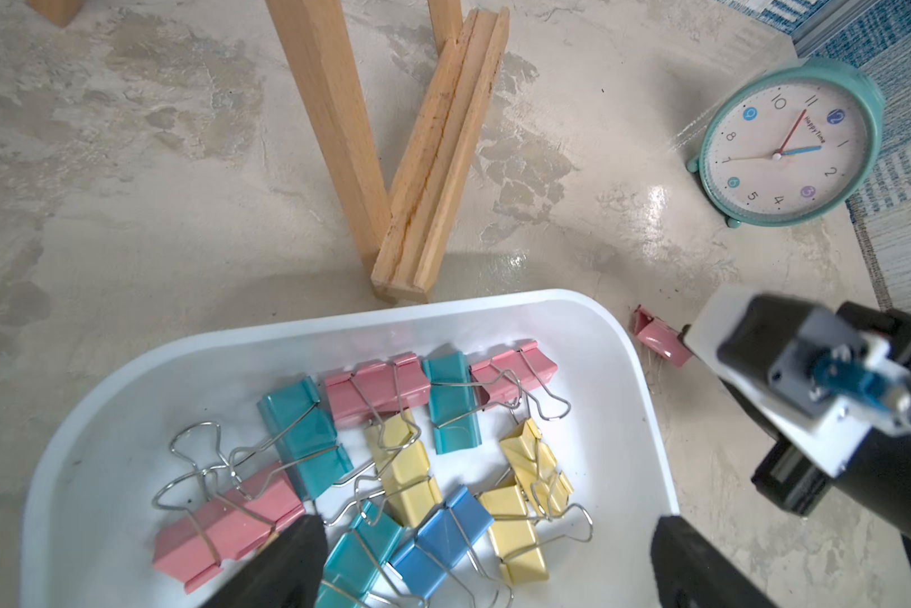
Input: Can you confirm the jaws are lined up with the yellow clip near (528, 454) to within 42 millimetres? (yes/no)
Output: no
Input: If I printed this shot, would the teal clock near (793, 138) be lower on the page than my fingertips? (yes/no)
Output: No.
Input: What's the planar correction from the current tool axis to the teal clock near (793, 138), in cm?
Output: The in-plane displacement from the gripper axis to the teal clock near (793, 138) amounts to 25 centimetres to the right and 7 centimetres up.
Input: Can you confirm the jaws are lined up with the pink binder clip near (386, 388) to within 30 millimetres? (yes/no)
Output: no
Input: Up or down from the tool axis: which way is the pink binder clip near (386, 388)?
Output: The gripper should go down.
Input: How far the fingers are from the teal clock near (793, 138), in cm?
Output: 38 centimetres from the fingertips.
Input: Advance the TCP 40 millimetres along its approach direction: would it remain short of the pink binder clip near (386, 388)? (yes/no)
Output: yes
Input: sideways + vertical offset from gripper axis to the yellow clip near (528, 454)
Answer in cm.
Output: Go 2 centimetres to the right and 8 centimetres down.
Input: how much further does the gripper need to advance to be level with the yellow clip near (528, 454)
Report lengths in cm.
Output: The yellow clip near (528, 454) is 10 centimetres ahead.
